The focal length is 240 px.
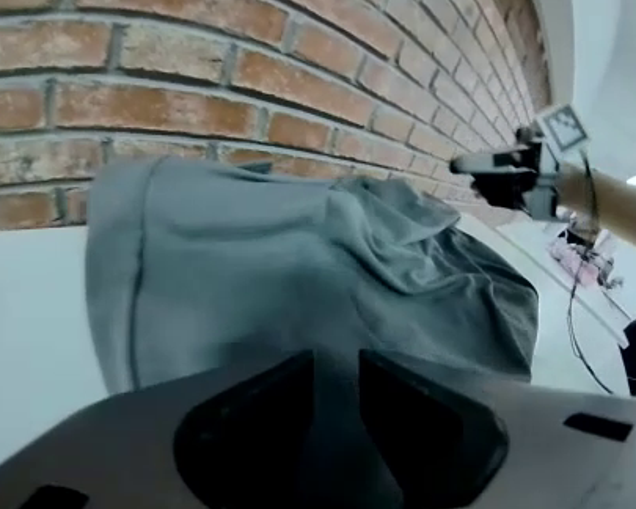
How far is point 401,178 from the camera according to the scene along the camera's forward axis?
51.8 cm

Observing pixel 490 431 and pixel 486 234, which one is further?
pixel 486 234

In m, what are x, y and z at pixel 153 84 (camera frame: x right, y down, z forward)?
(-0.175, -0.172, 0.185)

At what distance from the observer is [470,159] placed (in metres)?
0.270

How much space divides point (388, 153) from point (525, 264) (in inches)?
18.52

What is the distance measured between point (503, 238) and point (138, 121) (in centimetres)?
87.9

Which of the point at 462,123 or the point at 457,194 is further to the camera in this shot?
the point at 457,194

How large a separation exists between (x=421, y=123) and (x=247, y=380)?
53.8 cm

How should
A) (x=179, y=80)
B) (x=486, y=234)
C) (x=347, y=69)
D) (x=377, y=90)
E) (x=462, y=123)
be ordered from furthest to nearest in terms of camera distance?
(x=486, y=234), (x=462, y=123), (x=377, y=90), (x=347, y=69), (x=179, y=80)

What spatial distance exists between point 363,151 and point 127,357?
42.8cm

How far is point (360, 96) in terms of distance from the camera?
32.1 centimetres

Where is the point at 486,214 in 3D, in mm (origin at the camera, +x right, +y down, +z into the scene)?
(989, -228, 1189)

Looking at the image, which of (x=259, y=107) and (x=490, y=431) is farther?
(x=259, y=107)

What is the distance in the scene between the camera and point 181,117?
224 mm

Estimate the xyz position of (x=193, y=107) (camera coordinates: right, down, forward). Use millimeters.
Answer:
(-143, -163, 225)

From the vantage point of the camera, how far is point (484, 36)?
0.332 meters

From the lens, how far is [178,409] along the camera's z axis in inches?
1.99

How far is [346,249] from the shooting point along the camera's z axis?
0.642 feet

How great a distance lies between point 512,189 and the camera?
0.263 m

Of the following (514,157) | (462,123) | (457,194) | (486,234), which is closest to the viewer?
(514,157)

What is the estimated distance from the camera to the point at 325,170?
39.1cm

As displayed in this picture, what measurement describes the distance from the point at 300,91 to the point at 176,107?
157 millimetres

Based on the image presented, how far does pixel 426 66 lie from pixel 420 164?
232 mm
